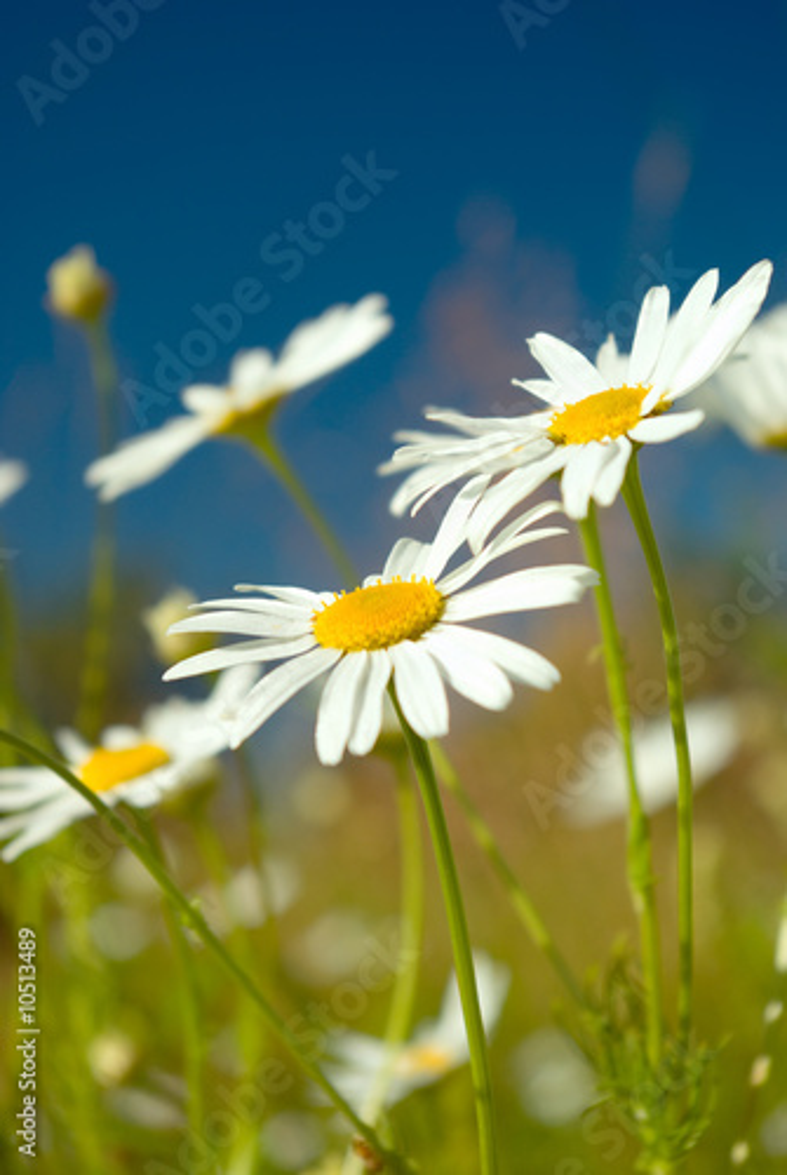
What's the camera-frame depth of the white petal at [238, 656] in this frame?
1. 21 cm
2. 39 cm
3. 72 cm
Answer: 1. 21 cm
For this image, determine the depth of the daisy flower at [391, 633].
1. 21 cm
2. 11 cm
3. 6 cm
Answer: 1. 21 cm
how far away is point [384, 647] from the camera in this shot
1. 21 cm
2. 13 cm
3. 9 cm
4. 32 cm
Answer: 1. 21 cm
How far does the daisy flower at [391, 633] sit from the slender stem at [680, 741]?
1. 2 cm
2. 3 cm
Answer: 2. 3 cm
